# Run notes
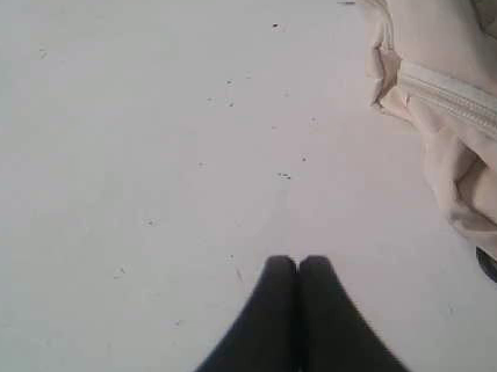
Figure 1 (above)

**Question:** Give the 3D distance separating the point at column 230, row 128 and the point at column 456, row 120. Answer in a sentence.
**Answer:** It comes to 18.0 centimeters.

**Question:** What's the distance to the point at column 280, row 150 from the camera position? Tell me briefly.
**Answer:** Looks like 33.3 centimeters.

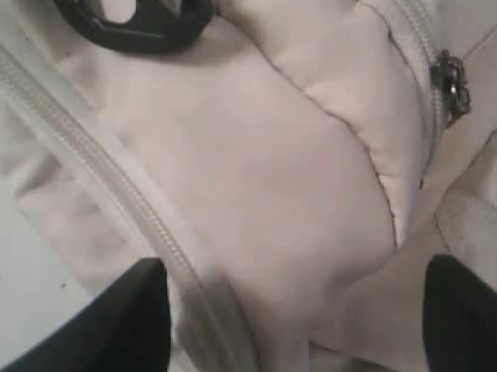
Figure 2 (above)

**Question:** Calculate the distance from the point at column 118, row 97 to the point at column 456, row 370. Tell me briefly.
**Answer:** Around 9.8 centimeters, point to point.

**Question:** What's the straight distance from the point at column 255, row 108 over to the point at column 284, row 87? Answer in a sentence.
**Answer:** My estimate is 0.9 centimeters.

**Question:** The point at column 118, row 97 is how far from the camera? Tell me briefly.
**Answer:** Somewhere near 14.4 centimeters.

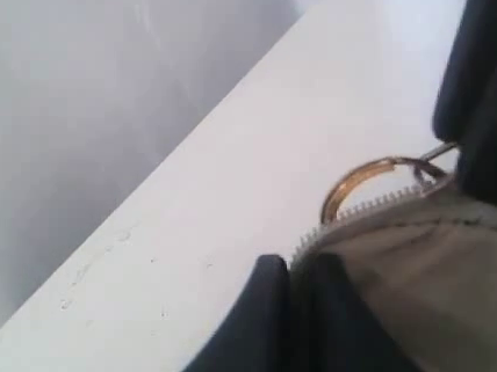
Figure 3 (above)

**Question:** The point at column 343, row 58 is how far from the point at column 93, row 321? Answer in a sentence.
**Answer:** That's roughly 34.9 centimeters.

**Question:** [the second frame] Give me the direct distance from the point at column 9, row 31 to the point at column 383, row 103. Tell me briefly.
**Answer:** Around 9.1 centimeters, point to point.

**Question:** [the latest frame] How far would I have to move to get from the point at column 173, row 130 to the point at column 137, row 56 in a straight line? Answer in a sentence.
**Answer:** I get 9.5 centimeters.

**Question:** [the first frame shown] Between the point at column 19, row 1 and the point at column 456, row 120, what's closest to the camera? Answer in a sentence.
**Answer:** Pretty sure it's the point at column 456, row 120.

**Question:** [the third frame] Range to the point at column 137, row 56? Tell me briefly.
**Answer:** Depth: 55.1 centimeters.

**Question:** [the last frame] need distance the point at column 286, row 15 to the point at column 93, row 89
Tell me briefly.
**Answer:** Approximately 26.7 centimeters.

